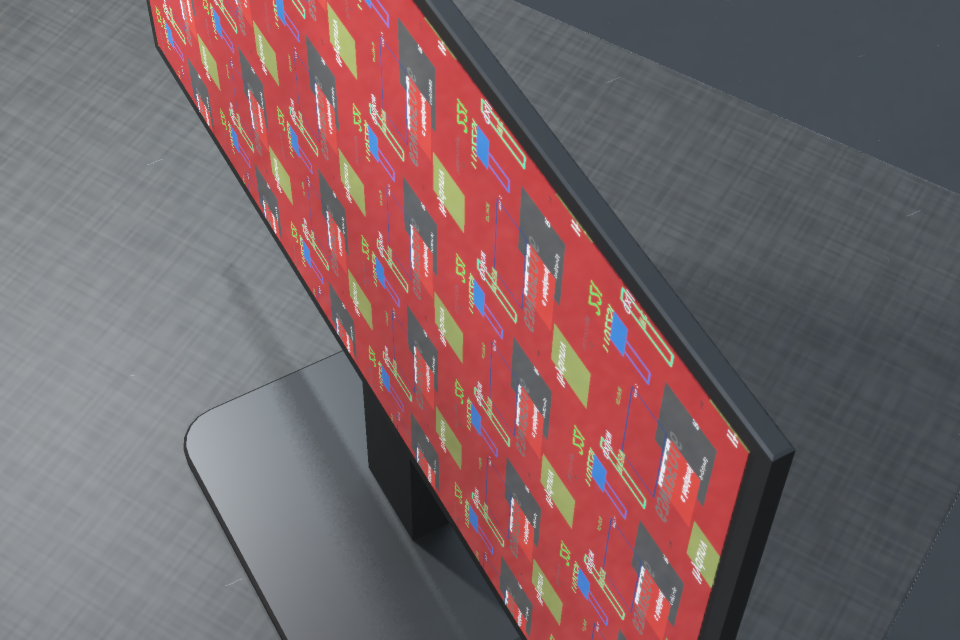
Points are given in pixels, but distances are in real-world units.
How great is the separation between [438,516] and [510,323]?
1.190 ft

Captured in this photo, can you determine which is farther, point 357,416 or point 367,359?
point 357,416

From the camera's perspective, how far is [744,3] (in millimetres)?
2240

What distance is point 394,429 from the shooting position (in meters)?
0.883

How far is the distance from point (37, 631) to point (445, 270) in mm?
411

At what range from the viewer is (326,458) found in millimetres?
1026

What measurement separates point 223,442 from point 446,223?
0.406 metres

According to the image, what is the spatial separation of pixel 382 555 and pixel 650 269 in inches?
19.71

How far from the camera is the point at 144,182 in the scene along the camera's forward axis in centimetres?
115.6

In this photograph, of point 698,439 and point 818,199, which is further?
point 818,199

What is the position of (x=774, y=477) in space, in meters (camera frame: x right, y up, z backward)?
(0.084, -0.045, -0.498)

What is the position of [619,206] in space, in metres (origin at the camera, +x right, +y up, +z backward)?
(0.092, 0.075, -1.151)

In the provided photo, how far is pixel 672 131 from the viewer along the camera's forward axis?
118.9cm

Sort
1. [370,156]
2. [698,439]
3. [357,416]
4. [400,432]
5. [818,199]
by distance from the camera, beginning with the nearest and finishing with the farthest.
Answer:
[698,439], [370,156], [400,432], [357,416], [818,199]

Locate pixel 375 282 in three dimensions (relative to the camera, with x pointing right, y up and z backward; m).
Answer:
(-0.048, 0.017, -0.797)

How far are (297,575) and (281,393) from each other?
0.401ft

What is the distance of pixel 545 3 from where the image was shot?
7.330ft

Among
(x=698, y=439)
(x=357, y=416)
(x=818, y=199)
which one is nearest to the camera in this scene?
(x=698, y=439)

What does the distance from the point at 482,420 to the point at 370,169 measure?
115 millimetres

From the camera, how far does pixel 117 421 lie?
1050 millimetres

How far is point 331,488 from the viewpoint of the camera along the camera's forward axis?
101.5 cm

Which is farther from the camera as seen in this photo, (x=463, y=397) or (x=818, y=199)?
(x=818, y=199)

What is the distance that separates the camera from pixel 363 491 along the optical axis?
39.92 inches
